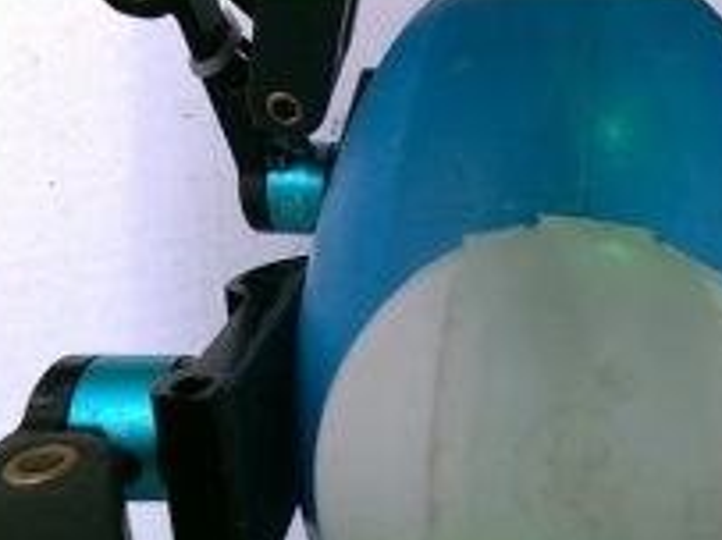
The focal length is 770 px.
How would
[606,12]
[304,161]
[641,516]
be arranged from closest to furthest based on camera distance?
[641,516], [606,12], [304,161]

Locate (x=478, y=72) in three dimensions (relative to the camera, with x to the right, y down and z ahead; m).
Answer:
(0.012, -0.019, 0.075)

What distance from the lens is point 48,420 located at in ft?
0.273

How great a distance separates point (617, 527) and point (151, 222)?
1.154 ft

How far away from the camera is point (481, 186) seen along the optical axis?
0.237 feet

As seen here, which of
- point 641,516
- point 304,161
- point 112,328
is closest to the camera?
point 641,516

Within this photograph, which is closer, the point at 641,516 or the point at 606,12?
the point at 641,516

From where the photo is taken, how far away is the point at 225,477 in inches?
3.02

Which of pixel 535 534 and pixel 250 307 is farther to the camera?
pixel 250 307

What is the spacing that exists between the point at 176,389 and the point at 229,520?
0.014 m

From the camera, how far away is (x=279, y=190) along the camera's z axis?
12.3 centimetres

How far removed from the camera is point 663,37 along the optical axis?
7.3cm

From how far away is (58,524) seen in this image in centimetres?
6.5

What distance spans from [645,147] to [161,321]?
0.333 metres

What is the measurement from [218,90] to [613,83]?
64 millimetres

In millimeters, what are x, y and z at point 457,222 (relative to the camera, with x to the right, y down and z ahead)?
(9, -5, 73)

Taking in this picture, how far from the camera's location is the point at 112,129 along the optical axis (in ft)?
1.259

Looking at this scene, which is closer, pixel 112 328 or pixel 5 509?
pixel 5 509

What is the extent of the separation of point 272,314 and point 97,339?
31.7 cm

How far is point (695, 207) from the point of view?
2.77 inches

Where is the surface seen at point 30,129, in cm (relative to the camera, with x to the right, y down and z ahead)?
(-15.2, -6.5, 39.0)

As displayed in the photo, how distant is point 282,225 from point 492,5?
0.059 metres

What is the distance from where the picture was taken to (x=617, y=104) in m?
0.071
